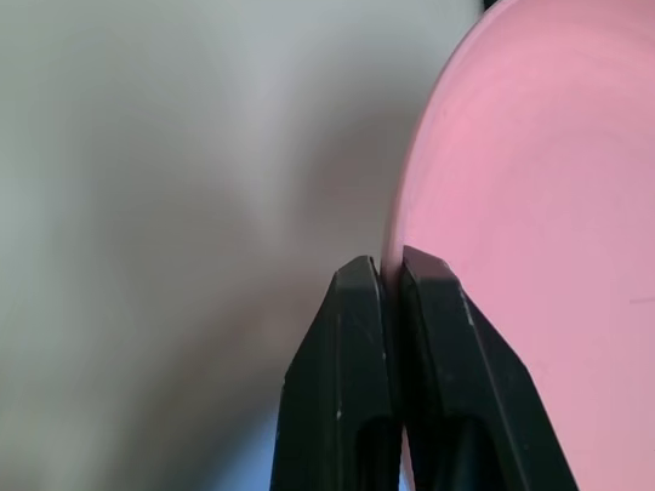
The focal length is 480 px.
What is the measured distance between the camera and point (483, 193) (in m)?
0.130

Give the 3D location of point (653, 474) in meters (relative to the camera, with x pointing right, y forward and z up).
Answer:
(0.098, 0.142, -0.069)

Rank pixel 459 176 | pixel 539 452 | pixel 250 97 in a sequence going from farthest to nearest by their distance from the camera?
1. pixel 250 97
2. pixel 459 176
3. pixel 539 452

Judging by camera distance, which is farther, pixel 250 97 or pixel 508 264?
pixel 250 97

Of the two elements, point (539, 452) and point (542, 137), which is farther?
point (542, 137)

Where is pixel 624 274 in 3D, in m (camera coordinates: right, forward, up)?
(0.094, 0.149, -0.009)

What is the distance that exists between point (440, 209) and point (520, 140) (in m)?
0.038

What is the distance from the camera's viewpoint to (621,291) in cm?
14.7

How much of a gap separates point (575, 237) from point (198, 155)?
0.129 meters

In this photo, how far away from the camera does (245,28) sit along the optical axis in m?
0.196

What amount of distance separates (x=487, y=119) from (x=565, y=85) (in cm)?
3.6

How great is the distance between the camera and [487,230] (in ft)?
0.424

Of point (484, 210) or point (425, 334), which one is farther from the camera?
point (484, 210)

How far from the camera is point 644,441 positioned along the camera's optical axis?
143 millimetres

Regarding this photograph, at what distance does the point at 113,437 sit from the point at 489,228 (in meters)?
0.123

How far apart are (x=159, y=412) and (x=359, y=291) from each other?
10.5 cm

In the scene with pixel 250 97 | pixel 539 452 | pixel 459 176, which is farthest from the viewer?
pixel 250 97

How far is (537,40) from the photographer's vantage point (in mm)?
131

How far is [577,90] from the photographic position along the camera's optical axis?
14.6cm

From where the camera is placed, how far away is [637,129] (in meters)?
0.158

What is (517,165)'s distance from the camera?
0.446 feet

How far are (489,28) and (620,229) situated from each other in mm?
83

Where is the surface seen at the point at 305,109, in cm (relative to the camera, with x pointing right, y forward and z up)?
(-1.0, 21.6, 6.2)
